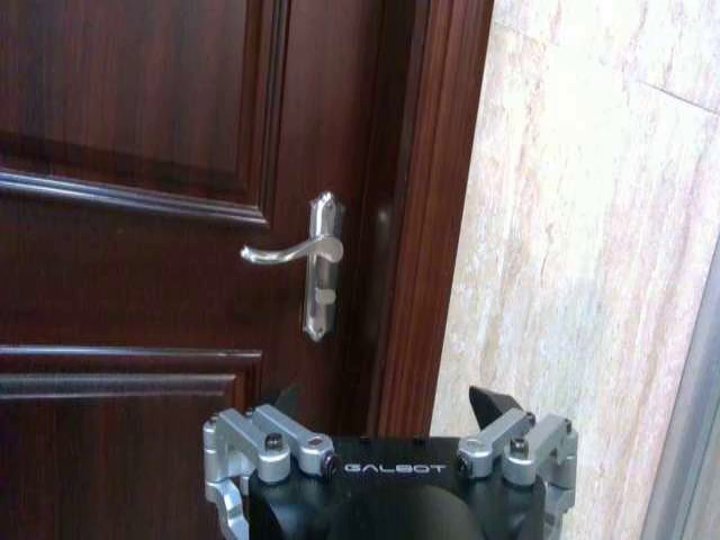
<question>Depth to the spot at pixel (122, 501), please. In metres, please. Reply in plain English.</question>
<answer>In this image, the depth of the spot at pixel (122, 501) is roughly 0.47 m.</answer>
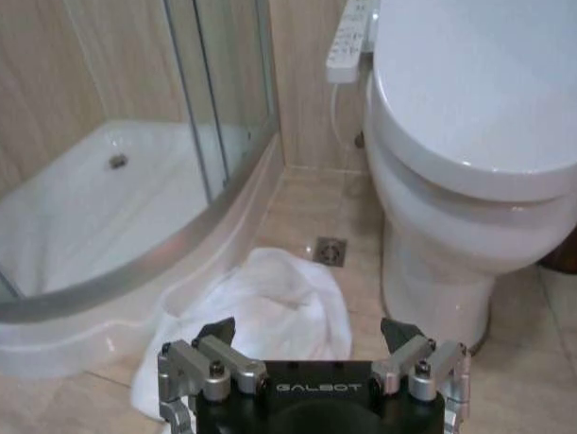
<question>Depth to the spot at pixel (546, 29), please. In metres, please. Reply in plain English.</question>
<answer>In this image, the depth of the spot at pixel (546, 29) is roughly 0.51 m.</answer>
